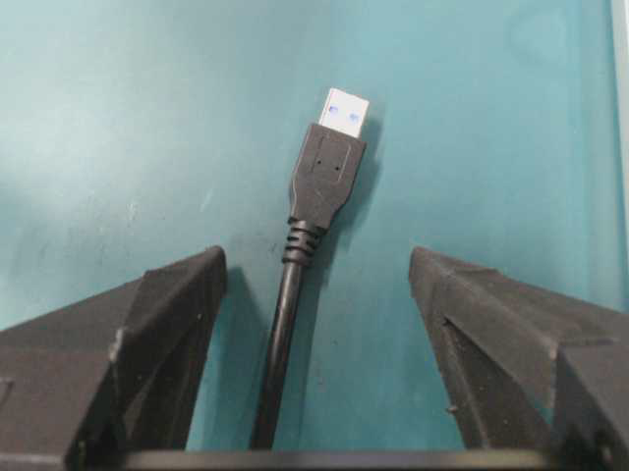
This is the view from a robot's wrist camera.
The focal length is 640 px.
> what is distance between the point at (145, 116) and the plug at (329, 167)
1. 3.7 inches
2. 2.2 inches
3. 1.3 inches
2
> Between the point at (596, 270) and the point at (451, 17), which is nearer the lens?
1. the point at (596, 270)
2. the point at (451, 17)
1
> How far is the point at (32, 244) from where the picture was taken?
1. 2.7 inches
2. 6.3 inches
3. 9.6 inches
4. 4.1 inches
2
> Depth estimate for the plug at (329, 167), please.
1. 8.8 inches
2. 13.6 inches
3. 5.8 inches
3
